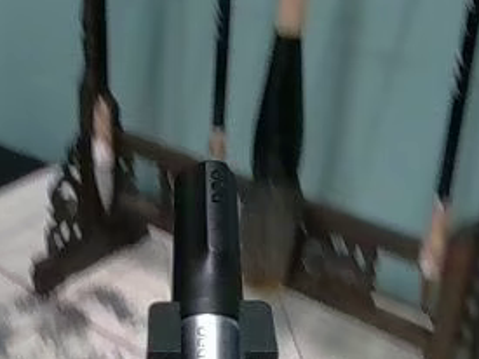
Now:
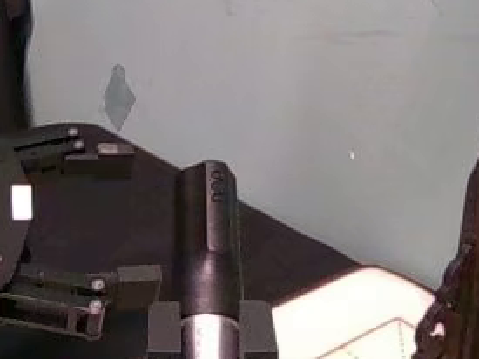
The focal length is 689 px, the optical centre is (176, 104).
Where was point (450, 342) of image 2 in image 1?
[77, 198]
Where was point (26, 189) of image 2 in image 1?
out of view
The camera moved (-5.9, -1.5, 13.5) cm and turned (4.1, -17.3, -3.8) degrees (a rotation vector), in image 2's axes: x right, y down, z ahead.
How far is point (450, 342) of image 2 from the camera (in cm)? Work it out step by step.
In image 1: (77, 198)
Lens distortion: small
Corrected for the turn = (77, 198) rotated by (-4.1, 17.3, 3.8) degrees = (279, 249)
Disparity in x = 279 - 450 = -171 px
Pixels from centre = 279 - 176 = 103 px
Depth = (focal length × move right - pixels from centre × move ahead) / disparity = (689 × (-5.9) - 103 × 13.5) / (-171) = (-4065.1 - 1390.5) / (-171) = -5455.6 / (-171) = 31.9 cm
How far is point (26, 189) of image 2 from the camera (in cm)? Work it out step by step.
In image 1: out of view, so can't triangulate
Estimated depth ≈ 29.2 cm
